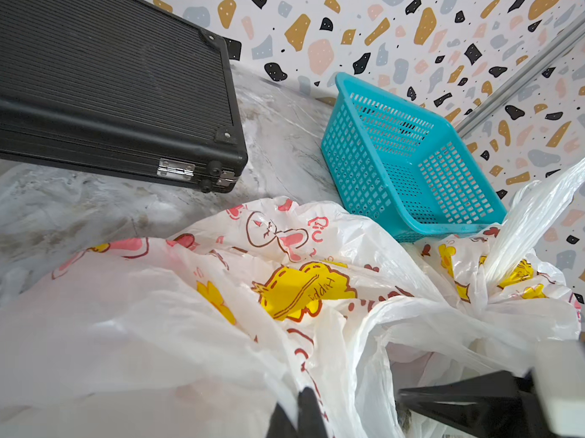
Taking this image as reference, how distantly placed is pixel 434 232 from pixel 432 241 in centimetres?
2.2

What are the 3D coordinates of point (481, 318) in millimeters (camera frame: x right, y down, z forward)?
(191, 94, 275)

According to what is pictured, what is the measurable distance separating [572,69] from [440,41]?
1.060ft

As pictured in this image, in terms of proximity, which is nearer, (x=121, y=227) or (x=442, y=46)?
(x=121, y=227)

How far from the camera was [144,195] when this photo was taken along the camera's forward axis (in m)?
0.29

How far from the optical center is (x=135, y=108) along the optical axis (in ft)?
0.85

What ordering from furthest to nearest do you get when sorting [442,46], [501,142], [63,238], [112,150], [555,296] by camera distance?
[501,142] → [442,46] → [555,296] → [112,150] → [63,238]

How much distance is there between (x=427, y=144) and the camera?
2.025 feet

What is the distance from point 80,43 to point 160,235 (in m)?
0.17

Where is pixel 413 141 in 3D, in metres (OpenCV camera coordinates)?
(0.256, -0.151, 0.607)

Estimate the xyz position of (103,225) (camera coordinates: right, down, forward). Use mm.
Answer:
(-164, 6, 253)

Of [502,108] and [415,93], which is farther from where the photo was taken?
[502,108]

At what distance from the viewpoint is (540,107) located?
66.9 centimetres

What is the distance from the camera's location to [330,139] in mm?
455

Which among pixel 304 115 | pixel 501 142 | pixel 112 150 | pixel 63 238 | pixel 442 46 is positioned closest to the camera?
pixel 63 238

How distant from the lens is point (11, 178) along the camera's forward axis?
23.6 cm

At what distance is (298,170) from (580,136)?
0.64 m

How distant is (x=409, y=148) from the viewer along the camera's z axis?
2.022ft

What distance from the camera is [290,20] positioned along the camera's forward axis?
0.48 m

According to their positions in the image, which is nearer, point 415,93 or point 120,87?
point 120,87

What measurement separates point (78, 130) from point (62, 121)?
0.034 ft

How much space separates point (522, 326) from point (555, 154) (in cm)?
58.4

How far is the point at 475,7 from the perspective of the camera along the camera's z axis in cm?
53.9
